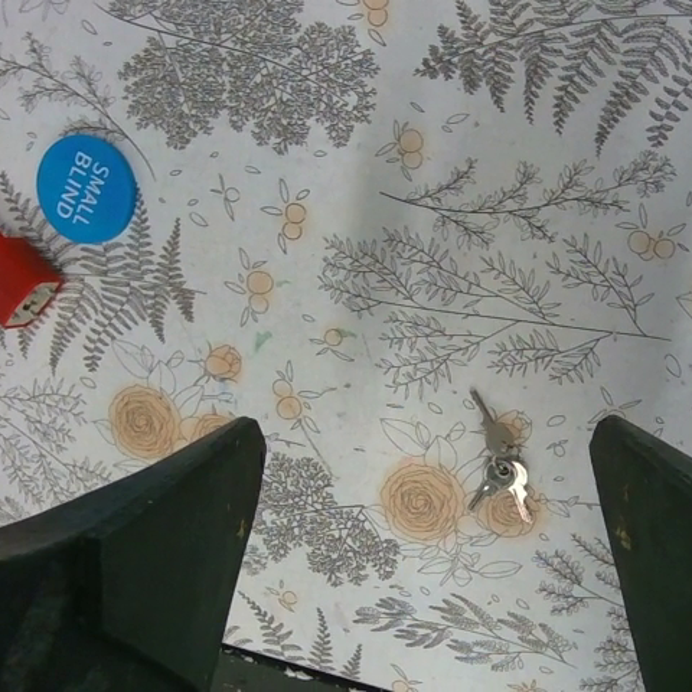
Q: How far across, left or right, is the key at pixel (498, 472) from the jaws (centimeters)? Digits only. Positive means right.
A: +3.2
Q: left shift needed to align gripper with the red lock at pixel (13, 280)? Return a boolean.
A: True
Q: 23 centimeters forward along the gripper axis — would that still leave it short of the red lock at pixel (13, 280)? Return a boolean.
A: False
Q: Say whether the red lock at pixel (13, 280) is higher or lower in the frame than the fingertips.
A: Higher
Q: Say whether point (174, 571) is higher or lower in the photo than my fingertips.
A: Lower
